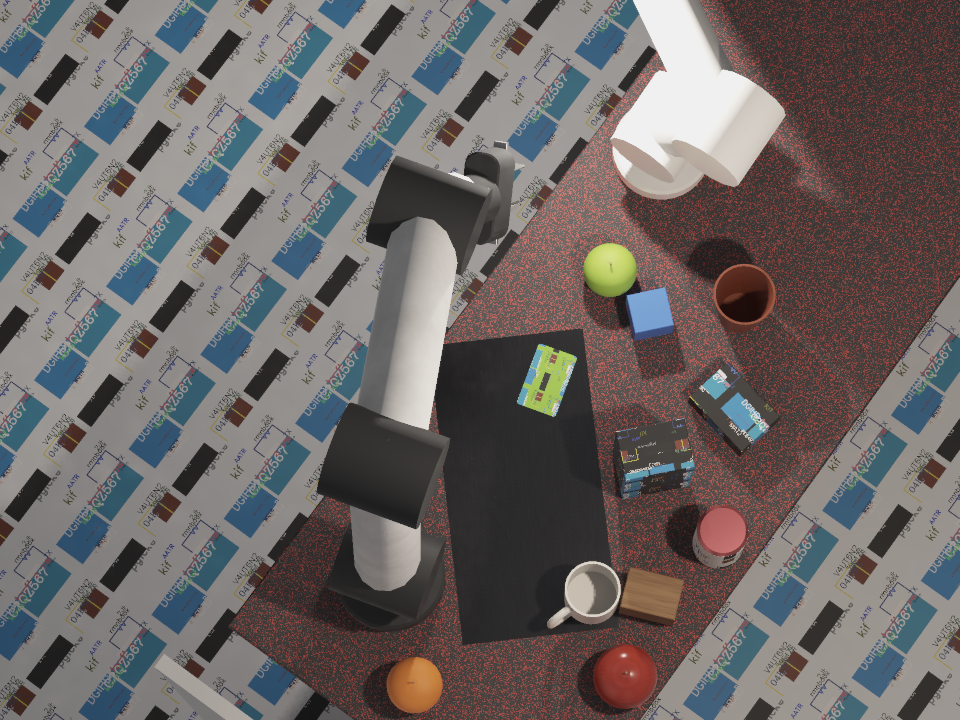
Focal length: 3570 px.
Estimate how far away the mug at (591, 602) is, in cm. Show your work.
Actual span ≈ 6.9 cm
Endpoints: (564, 590), (613, 612)
Apparent span = √((613 - 564)² + (612 - 590)²) = 54 px
Distance = focal length × actual span / apparent span = 3570 × 6.9 / 54 = 456.2 cm
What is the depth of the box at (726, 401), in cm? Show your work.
Actual span ≈ 10.0 cm
Endpoints: (707, 381), (760, 437)
Apparent span = √((760 - 707)² + (437 - 381)²) = 77 px
Distance = focal length × actual span / apparent span = 3570 × 10.0 / 77 = 463.6 cm
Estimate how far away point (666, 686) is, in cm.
523.0
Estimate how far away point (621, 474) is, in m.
4.58
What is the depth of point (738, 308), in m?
4.71
